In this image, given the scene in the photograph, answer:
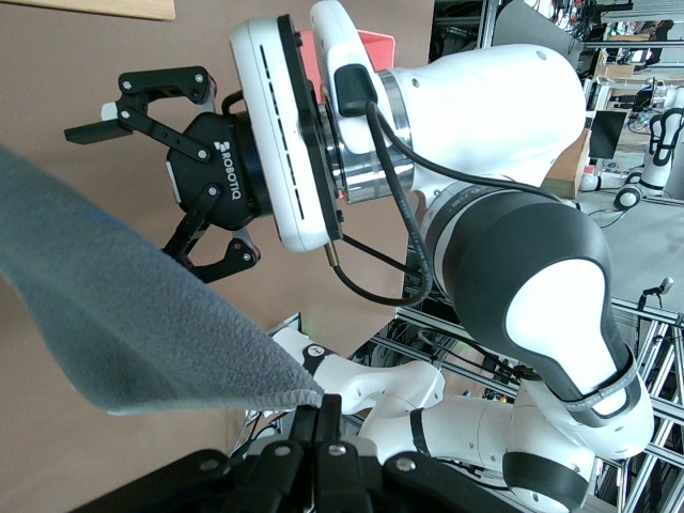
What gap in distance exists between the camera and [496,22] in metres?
1.524

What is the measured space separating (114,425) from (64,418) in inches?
3.45

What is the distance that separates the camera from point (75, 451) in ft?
2.083

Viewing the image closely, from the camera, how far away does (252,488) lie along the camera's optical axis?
0.094m

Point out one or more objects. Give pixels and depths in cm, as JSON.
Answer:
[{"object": "cloth", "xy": [139, 322], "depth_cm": 17.2}]

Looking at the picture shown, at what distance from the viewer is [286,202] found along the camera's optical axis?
0.285 m

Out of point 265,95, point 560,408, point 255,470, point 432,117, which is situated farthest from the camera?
point 560,408

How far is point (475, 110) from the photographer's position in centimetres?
29.5

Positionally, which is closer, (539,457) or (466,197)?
(466,197)

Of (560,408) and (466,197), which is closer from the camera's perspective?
(466,197)

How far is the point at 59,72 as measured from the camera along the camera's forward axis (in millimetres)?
476

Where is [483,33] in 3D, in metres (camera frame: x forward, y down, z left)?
(1.521, -0.842, -0.512)

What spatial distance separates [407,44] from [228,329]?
109.1cm

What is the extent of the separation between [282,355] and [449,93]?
23.0 cm

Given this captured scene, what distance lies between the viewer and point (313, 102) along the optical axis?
291 millimetres

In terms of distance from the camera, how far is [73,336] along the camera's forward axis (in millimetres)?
186

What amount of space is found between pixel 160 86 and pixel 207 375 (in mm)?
215

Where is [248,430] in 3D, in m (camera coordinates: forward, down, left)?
(0.958, 0.393, 0.225)
